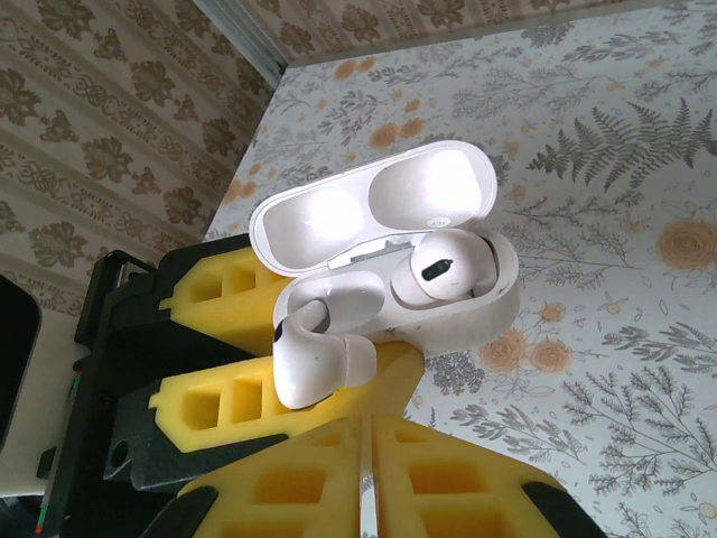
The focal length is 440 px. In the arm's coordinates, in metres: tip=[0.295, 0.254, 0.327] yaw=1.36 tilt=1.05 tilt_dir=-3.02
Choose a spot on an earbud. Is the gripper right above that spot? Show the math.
Earbud: at (315, 363)
Where the gripper would land: (574, 489)
Offset right in the image ≈ -0.003 m
Offset up in the image ≈ 0.012 m
Image right, in the arm's axes = (cos(yaw), sin(yaw)) = (cos(1.36), sin(1.36)) = (0.209, 0.978)
Image up, in the arm's axes = (-sin(yaw), cos(yaw)) = (-0.978, 0.209)
Move = offset right × image right + offset up × image up = -0.003 × (0.209, 0.978) + 0.012 × (-0.978, 0.209) = (-0.012, 0.000) m
Goal = tip + move = (0.295, 0.254) + (-0.012, 0.000) = (0.283, 0.254) m
Length of the move = √((-0.012)² + 0.000²) = 0.012 m
Lined up (within 0.02 m)? 0.012 < 0.02, so yes
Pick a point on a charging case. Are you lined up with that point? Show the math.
Charging case: at (337, 232)
Where the gripper would land: (574, 489)
Offset right in the image ≈ -0.001 m
Offset up in the image ≈ 0.046 m
Image right, in the arm's axes = (cos(yaw), sin(yaw)) = (cos(1.36), sin(1.36)) = (0.209, 0.978)
Image up, in the arm's axes = (-sin(yaw), cos(yaw)) = (-0.978, 0.209)
Move = offset right × image right + offset up × image up = -0.001 × (0.209, 0.978) + 0.046 × (-0.978, 0.209) = (-0.045, 0.009) m
Goal = tip + move = (0.295, 0.254) + (-0.045, 0.009) = (0.250, 0.263) m
Length of the move = √((-0.045)² + 0.009²) = 0.046 m
Lined up (within 0.02 m)? 0.046 ≥ 0.02, so no
